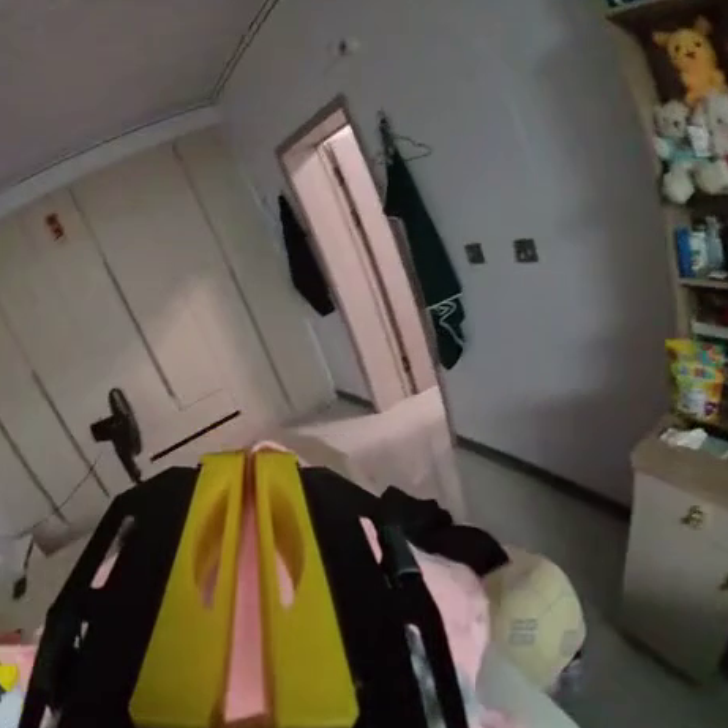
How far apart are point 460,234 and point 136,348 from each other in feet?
8.563

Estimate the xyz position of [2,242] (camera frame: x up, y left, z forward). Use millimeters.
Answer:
(1134, 2764, 2752)

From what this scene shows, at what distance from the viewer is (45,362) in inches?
116.44

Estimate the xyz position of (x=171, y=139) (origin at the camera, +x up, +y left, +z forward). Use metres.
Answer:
(1.960, 1.492, 3.343)

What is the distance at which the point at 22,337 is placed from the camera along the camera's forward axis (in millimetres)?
2862

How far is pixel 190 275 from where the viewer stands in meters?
3.497

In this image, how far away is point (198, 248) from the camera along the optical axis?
3.515 metres

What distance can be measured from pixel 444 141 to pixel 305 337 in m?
2.339

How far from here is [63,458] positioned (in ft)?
9.934

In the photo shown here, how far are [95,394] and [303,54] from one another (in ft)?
9.463

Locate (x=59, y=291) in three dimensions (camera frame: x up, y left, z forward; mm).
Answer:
(684, 2355, 2998)

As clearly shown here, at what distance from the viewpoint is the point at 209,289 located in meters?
3.578

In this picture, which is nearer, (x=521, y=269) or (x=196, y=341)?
(x=521, y=269)

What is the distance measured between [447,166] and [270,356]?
2344 mm

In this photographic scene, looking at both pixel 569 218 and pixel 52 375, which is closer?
pixel 569 218

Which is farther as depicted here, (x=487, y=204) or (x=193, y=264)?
(x=193, y=264)

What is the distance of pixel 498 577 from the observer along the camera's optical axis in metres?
1.004

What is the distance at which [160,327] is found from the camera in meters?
3.404

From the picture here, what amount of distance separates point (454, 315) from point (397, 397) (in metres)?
1.256

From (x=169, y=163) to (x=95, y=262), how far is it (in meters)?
1.042

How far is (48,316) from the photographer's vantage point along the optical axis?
9.713 feet
